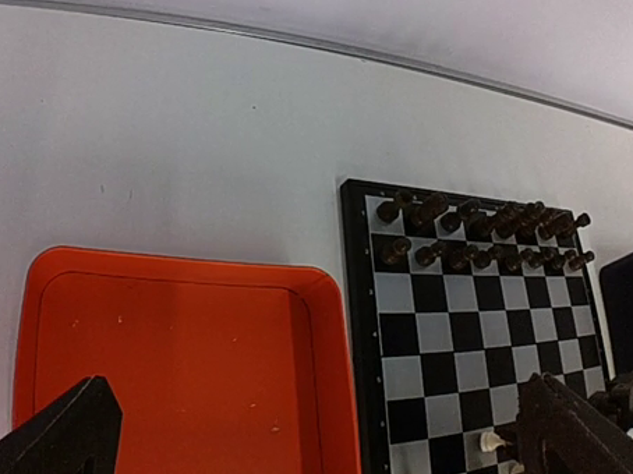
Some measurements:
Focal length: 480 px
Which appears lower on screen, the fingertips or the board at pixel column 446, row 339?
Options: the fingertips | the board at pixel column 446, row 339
the fingertips
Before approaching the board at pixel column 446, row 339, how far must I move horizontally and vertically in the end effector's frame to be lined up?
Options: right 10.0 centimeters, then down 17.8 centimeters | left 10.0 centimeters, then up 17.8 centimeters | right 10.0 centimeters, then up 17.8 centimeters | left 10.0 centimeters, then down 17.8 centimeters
right 10.0 centimeters, then down 17.8 centimeters
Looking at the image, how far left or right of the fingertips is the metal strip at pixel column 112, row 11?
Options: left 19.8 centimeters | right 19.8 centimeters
left 19.8 centimeters
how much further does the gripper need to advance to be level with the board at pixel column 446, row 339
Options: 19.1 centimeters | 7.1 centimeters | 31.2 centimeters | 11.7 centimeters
19.1 centimeters
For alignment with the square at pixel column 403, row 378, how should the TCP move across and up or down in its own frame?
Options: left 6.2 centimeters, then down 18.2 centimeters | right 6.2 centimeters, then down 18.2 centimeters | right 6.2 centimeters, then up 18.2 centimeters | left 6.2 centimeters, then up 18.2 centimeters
right 6.2 centimeters, then down 18.2 centimeters
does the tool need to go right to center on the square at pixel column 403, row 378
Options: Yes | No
Yes
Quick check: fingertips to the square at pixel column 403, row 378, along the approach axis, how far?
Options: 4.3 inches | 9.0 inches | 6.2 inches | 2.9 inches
6.2 inches
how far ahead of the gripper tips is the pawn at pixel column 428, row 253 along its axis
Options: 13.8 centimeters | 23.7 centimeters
23.7 centimeters
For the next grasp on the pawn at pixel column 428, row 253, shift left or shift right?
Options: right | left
right
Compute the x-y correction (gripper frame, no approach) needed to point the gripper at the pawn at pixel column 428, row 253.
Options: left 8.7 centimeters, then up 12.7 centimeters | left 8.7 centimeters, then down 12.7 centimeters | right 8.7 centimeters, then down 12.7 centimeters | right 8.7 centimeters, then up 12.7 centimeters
right 8.7 centimeters, then down 12.7 centimeters
